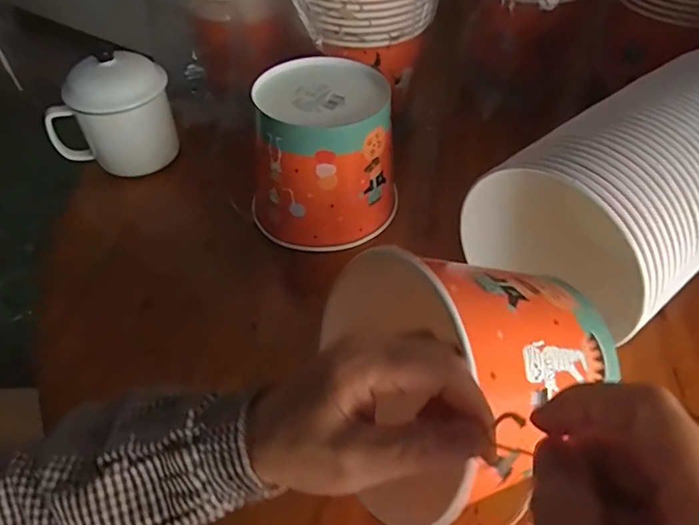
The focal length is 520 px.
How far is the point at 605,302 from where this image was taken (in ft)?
1.51

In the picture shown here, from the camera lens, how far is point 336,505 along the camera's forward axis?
1.191ft

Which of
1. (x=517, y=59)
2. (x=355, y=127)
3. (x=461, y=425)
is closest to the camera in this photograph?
(x=461, y=425)

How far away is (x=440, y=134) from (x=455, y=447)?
56.0 centimetres

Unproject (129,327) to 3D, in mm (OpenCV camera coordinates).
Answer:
(-202, 60, 476)

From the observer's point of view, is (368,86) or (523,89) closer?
(368,86)

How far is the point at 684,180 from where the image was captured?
1.225 ft

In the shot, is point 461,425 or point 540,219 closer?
point 461,425

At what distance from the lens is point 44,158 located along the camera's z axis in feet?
4.74

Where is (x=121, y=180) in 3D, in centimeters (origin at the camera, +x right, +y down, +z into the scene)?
(-27.1, -9.8, 61.8)

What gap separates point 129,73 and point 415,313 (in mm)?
456

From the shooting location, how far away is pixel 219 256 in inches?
20.91

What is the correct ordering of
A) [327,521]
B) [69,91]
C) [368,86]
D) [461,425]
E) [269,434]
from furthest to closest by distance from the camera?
1. [69,91]
2. [368,86]
3. [327,521]
4. [269,434]
5. [461,425]

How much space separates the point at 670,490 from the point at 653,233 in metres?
0.25

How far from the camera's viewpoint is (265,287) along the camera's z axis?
50.8 centimetres

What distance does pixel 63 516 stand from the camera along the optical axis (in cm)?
25.0

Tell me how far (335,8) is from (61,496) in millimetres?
486

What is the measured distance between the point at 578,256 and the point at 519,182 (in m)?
0.09

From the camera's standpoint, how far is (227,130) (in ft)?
2.14

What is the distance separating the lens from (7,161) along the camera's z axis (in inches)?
55.01

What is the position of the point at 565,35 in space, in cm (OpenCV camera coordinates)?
(26.1, -27.4, 62.9)

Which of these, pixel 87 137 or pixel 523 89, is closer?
pixel 87 137

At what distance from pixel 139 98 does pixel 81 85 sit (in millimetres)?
66
